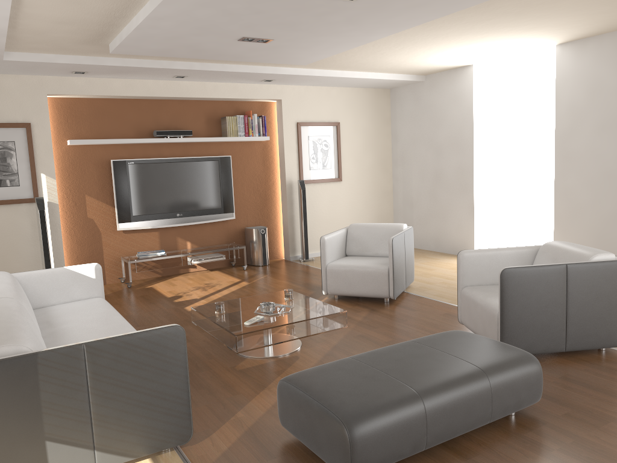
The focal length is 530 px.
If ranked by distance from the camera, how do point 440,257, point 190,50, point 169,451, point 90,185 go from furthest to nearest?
point 440,257
point 90,185
point 190,50
point 169,451

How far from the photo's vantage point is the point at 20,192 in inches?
235

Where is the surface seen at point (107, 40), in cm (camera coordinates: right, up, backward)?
(-182, 173, -484)

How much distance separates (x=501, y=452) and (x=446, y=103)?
5833mm

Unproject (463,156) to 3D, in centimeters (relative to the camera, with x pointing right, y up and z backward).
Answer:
(213, 103, -736)

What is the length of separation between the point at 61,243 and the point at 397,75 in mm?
4939

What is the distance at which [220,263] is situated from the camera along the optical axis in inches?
297

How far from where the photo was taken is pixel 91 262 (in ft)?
21.8

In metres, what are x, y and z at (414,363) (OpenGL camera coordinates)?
(0.55, -0.68, -2.76)

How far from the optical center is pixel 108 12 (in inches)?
158

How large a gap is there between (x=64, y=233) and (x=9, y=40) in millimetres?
2472

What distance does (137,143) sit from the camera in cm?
672

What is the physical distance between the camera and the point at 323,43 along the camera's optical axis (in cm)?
501

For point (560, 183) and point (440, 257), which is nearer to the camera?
point (560, 183)

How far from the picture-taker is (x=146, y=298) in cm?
594

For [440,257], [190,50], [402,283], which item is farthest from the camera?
[440,257]

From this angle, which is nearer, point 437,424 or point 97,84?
point 437,424

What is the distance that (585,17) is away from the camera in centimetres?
485

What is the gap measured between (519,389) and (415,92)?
6034 millimetres

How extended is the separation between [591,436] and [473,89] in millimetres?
5367

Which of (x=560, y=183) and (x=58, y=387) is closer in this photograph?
(x=58, y=387)

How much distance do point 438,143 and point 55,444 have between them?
258 inches

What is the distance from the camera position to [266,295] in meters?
4.58
